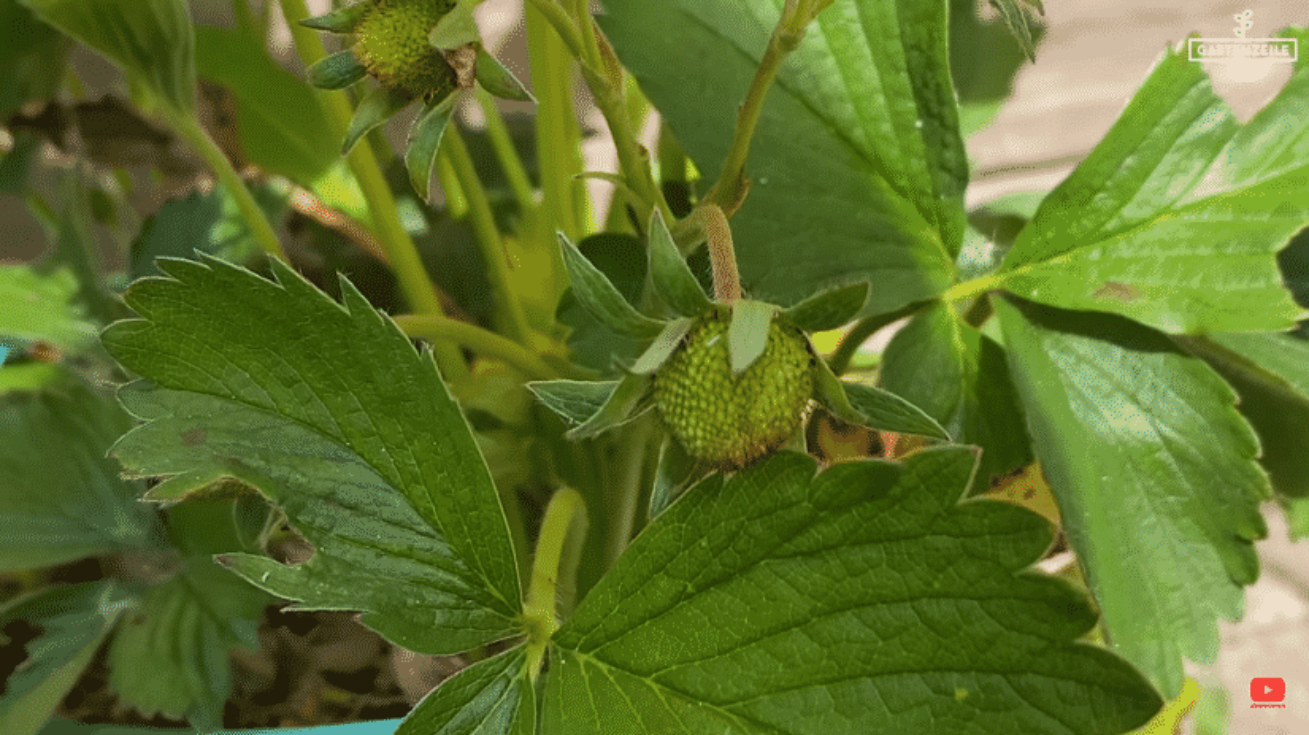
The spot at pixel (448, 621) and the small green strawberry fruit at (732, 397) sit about 5 centimeters from each other.
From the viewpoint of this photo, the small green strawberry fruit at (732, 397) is 16 centimeters away.
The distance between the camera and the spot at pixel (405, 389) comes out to 17 centimeters.
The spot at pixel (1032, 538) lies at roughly 16 centimeters from the camera.
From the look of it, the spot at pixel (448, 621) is 18 centimeters from the camera.
